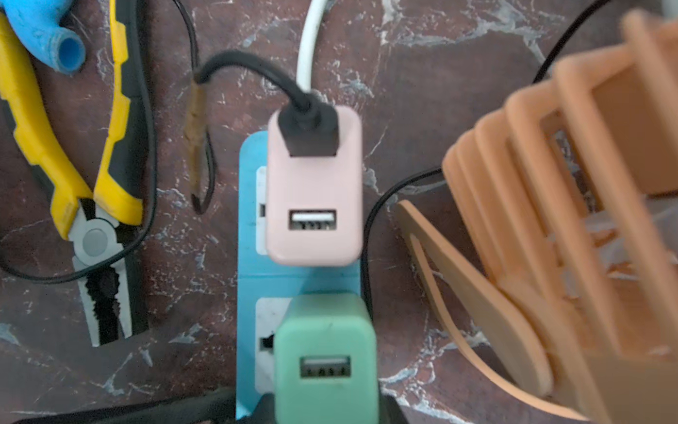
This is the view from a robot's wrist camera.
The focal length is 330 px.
Would you say the surface at (377, 216) sits under 0.3 m away from the camera? Answer yes or no. -> Yes.
Work out how far the surface at (570, 280) is from the camera's viewpoint. (in meters) -> 0.067
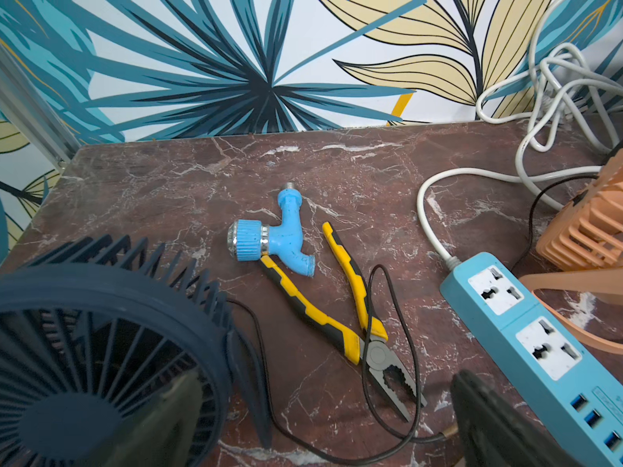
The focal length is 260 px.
Would you say the surface at (276, 201) sits under 0.13 m away from the camera? Answer yes or no. -> No.
Work out how far the surface at (34, 301) is from the camera's viewpoint. (in meters) -> 0.099
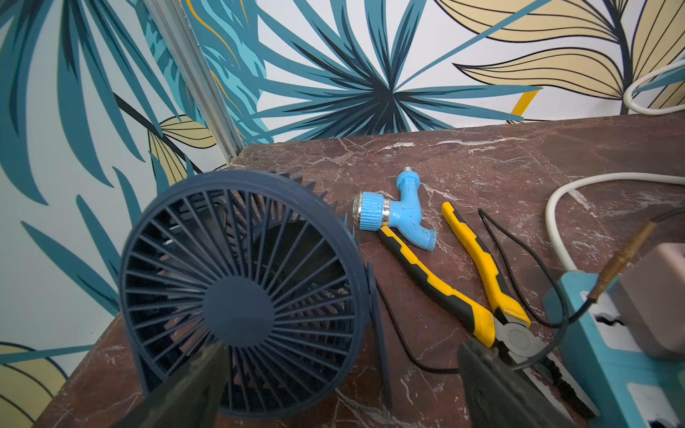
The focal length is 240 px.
Would you say the surface at (546, 27) sits under 0.7 m away from the camera? Answer yes or no. -> Yes.
Work out how far the surface at (606, 243) is from the camera's viewpoint. (in meters) -> 0.214
